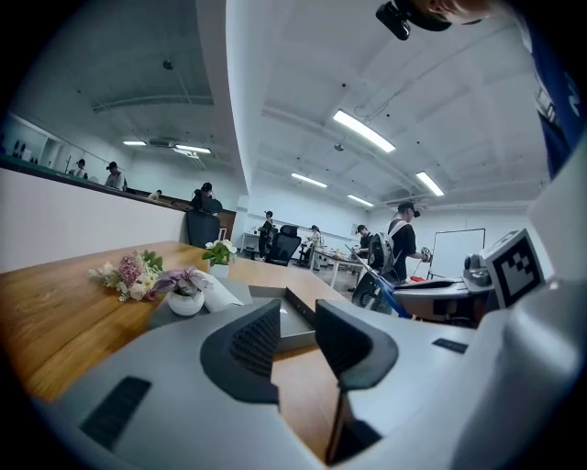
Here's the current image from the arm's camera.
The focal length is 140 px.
<question>Does pixel (276, 135) appear closer to the camera than pixel (288, 109) in this picture? (Y/N)</question>
<answer>N</answer>
<question>In terms of distance from the camera, by what margin does pixel (294, 221) exceed pixel (343, 129), in metres? Digits only.</question>
<answer>2.63</answer>
<question>Estimate the true distance between pixel (288, 109) and pixel (276, 135). Report lengths in metres. Digits only.</question>
<answer>0.89</answer>
